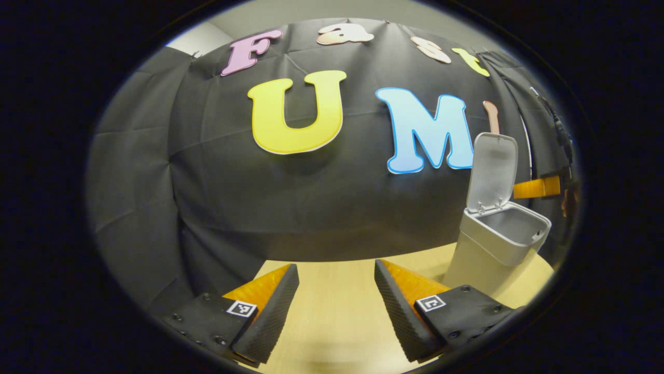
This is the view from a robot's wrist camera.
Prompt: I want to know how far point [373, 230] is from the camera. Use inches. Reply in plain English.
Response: Point [373, 230] sits 20.9 in from the camera.

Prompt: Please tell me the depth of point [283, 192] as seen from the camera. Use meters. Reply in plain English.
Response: Point [283, 192] appears at a camera distance of 0.511 m.

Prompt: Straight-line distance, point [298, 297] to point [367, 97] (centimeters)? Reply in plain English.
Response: Straight-line distance, point [298, 297] to point [367, 97]: 74.8 cm.

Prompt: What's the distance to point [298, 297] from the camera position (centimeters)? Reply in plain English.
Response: Relative to the camera, point [298, 297] sits at a depth of 40.4 cm.

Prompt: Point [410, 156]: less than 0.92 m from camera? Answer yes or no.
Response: Yes

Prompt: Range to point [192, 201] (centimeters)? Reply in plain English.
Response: Point [192, 201] is at a depth of 53.5 cm.

